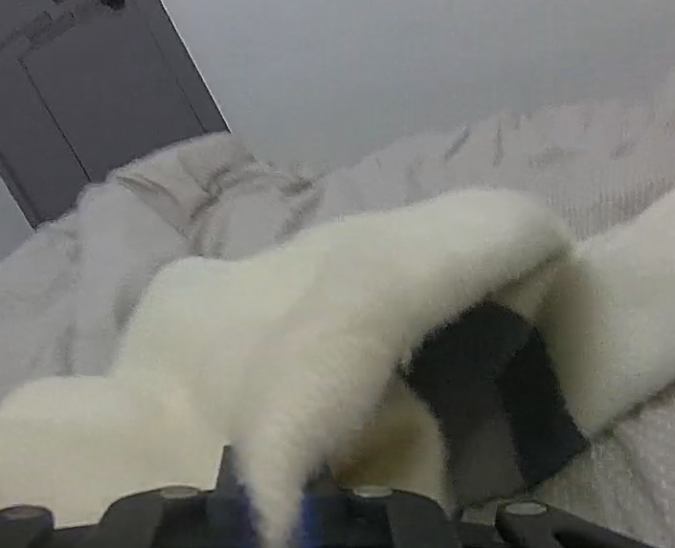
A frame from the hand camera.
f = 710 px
### Which is nearest the camera out of pixel (268,206) and pixel (180,32)?
pixel (268,206)

### Of pixel (168,12) and pixel (62,127), which lies nearer to the camera?
pixel (168,12)

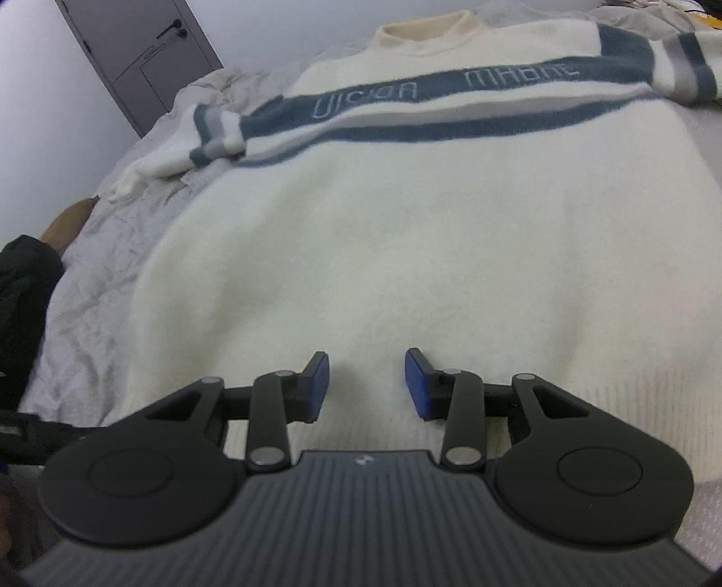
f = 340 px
### Which is nearest the camera out of pixel (448,186) and pixel (461,118)?
pixel (448,186)

### Of pixel (577,388) and pixel (561,226), which lies nearer to the camera?
pixel (577,388)

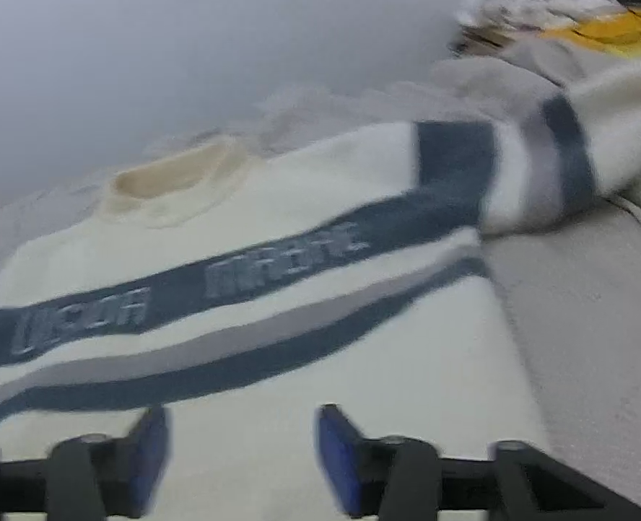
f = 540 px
### Which is nearest the camera out of pixel (157,194) and pixel (623,5)?
pixel (157,194)

### Of pixel (538,60) and pixel (498,364), which lies nearer to the camera?
pixel (498,364)

